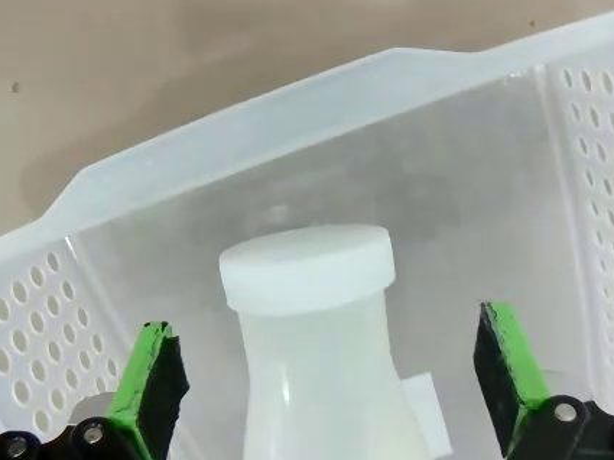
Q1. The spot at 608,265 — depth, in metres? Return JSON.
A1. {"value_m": 0.172}

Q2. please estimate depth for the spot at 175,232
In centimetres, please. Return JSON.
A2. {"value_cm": 18.7}

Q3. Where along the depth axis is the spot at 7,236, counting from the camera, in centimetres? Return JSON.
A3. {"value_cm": 11.0}

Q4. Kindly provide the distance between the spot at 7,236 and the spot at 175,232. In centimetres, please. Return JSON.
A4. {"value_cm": 8.0}

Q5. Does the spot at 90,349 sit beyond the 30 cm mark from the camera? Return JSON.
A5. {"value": false}

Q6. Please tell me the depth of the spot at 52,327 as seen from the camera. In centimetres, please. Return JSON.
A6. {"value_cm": 16.8}

